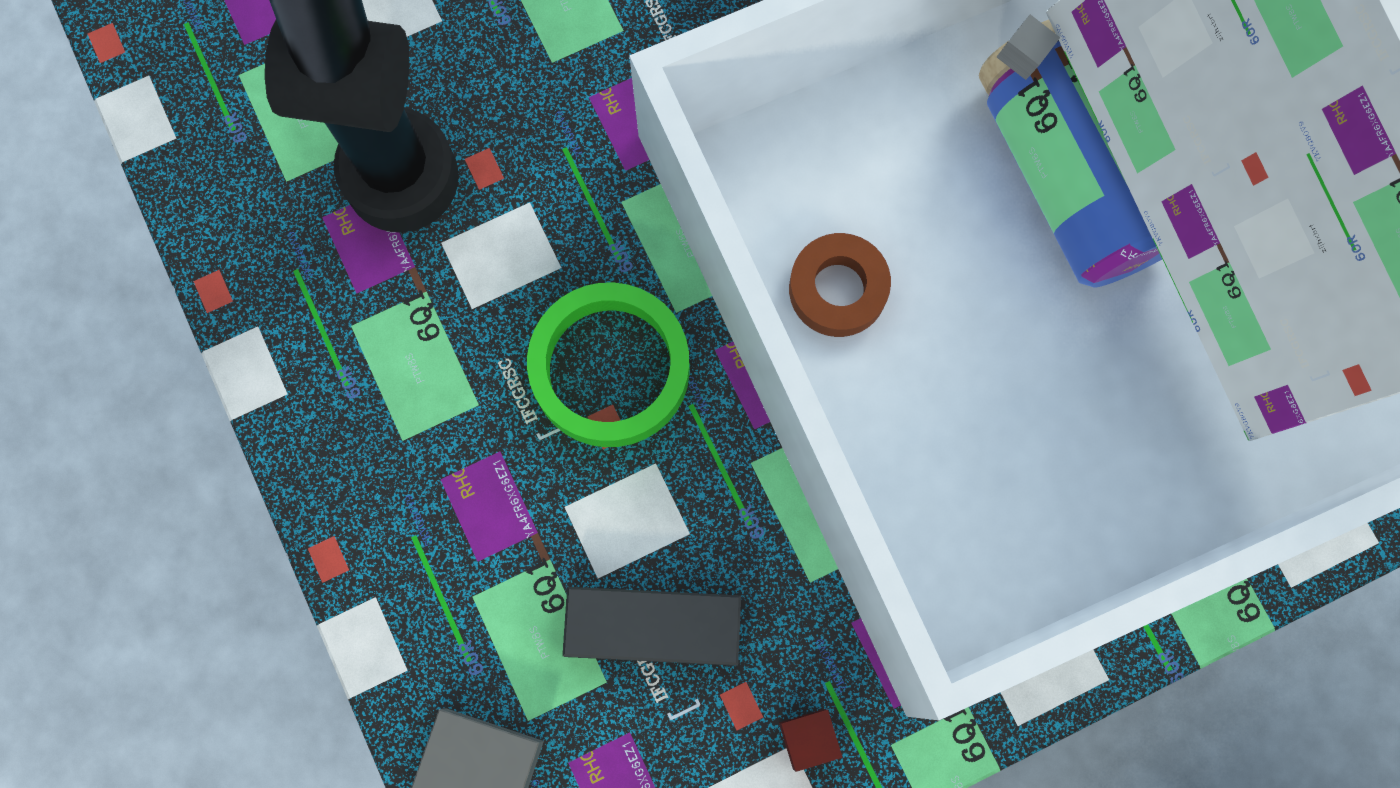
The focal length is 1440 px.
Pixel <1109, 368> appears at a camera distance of 894 millimetres.
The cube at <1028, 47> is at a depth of 828 millimetres.
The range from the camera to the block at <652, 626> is 842 millimetres.
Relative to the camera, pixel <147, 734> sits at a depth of 1497 millimetres.
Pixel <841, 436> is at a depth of 885 millimetres.
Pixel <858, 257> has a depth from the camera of 889 millimetres.
